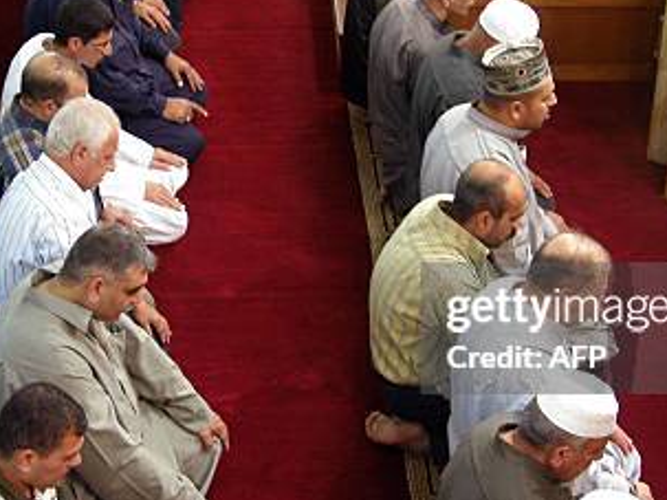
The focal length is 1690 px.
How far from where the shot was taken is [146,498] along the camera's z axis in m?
4.15

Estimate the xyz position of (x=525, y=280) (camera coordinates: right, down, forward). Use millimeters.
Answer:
(479, 77, 4237)

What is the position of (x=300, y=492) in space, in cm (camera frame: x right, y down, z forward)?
(-9, 66, 467)

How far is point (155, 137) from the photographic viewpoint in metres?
5.90

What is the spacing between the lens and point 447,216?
14.8ft

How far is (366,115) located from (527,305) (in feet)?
7.45

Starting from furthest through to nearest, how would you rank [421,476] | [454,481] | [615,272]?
[615,272] → [421,476] → [454,481]

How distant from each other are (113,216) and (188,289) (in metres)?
0.43

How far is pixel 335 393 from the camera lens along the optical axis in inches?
198

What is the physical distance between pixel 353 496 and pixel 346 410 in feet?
1.17

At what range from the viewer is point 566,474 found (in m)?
3.77

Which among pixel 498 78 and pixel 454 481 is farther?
pixel 498 78

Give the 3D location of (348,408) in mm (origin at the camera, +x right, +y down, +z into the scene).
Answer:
(45, 463, 4962)

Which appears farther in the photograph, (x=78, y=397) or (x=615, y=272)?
(x=615, y=272)

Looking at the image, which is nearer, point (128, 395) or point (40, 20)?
point (128, 395)

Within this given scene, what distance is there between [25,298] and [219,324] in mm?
1234

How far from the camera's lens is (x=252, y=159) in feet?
19.9

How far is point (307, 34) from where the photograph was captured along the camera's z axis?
686 centimetres

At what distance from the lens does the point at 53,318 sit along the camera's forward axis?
13.3ft

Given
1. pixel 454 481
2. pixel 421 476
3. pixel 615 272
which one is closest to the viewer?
pixel 454 481

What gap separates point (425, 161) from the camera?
5.03 m

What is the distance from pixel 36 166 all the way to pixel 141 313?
2.14ft

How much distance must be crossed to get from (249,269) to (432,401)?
3.45 ft
